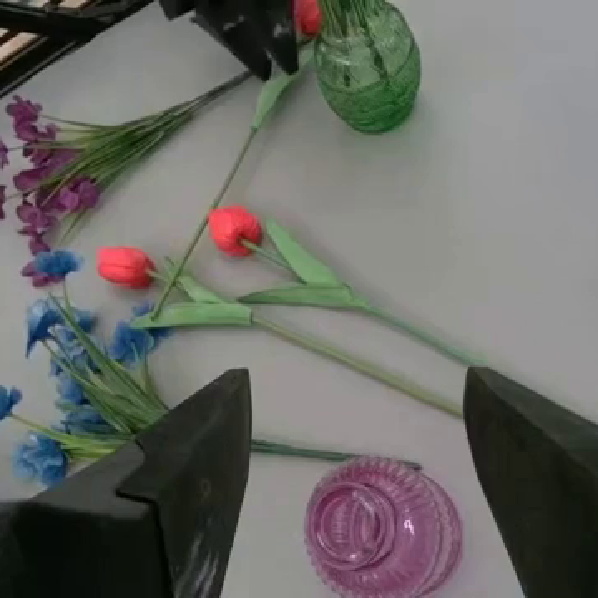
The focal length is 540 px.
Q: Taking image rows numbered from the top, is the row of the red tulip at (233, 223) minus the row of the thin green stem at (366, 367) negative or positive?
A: Negative
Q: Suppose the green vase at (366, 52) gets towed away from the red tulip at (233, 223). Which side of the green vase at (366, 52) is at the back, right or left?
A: Left
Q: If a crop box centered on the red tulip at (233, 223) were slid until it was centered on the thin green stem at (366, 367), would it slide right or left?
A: Right
